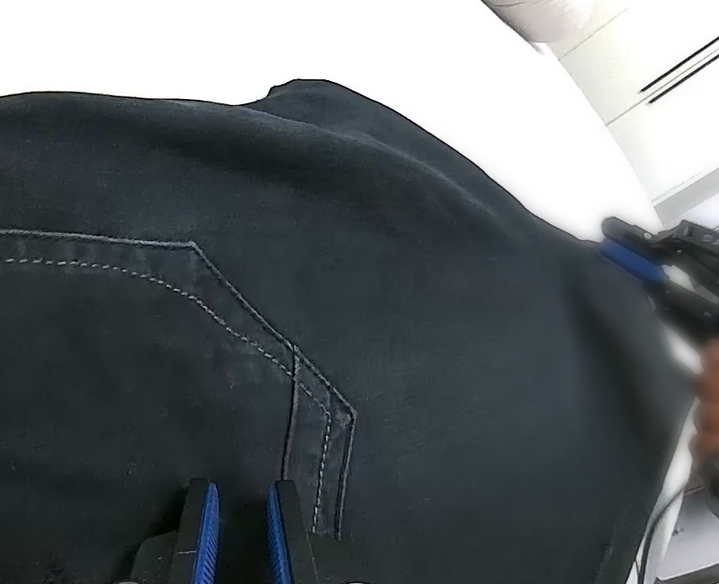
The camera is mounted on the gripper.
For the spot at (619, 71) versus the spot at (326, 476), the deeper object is the spot at (619, 71).
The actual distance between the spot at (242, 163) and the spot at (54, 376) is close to 89 mm.
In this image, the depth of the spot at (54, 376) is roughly 96 mm.
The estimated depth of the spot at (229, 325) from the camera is 130 mm.
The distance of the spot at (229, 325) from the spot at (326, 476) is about 50 mm.
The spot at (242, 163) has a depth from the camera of 156 mm.
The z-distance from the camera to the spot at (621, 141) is 2404 mm.
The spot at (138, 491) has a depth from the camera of 98 mm.
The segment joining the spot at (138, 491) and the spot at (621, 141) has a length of 2876 mm.
